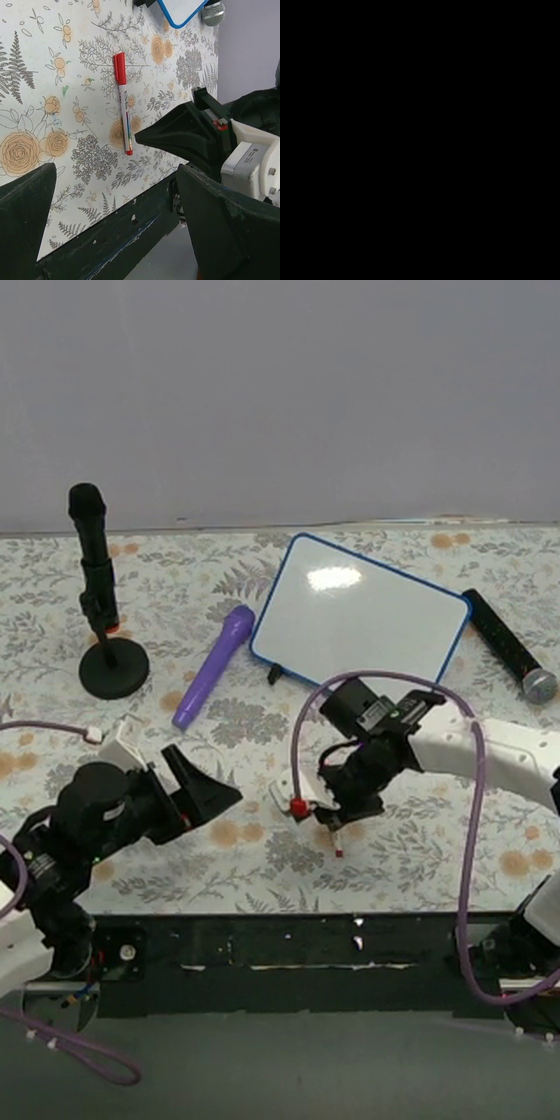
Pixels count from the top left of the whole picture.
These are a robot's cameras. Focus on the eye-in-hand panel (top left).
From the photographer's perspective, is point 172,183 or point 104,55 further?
point 172,183

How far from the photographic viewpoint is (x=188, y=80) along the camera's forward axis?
51.5cm

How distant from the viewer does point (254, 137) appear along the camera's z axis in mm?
192

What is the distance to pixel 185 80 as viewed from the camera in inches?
19.76

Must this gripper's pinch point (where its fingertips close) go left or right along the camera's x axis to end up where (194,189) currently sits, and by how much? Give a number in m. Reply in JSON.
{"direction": "right", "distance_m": 0.043}

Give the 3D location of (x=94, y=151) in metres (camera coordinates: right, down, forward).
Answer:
(-0.056, 0.015, 0.280)

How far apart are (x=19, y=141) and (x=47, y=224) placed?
9.3 cm

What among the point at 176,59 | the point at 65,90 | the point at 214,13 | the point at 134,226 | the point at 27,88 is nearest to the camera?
the point at 27,88

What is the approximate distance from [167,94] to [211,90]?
27.7 cm

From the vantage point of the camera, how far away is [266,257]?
6.6 centimetres

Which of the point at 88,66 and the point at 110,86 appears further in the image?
the point at 110,86

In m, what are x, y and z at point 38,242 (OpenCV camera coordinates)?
(-0.053, 0.054, 0.114)

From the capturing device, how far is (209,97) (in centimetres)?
26.8

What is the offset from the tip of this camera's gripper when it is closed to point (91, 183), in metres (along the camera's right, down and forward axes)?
(-0.045, 0.035, 0.130)

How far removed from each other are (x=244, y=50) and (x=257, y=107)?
54.2 cm

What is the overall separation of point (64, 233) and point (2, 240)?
18.8cm

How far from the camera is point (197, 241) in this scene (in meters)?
0.116

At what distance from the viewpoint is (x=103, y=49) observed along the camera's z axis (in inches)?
10.97

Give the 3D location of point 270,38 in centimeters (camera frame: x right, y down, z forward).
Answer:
(35.9, -28.1, 66.3)

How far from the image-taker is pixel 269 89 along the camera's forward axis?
25.7 centimetres

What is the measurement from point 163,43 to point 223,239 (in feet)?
1.237

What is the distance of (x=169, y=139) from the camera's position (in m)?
0.265

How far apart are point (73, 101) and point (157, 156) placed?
0.700 ft

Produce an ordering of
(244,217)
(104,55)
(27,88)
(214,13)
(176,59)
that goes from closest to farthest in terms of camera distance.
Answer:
(244,217) < (27,88) < (104,55) < (176,59) < (214,13)

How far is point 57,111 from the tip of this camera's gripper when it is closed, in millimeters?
117

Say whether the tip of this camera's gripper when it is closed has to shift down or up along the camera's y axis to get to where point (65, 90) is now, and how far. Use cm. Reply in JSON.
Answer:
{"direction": "up", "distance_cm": 7.1}

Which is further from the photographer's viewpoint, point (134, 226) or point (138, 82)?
point (134, 226)
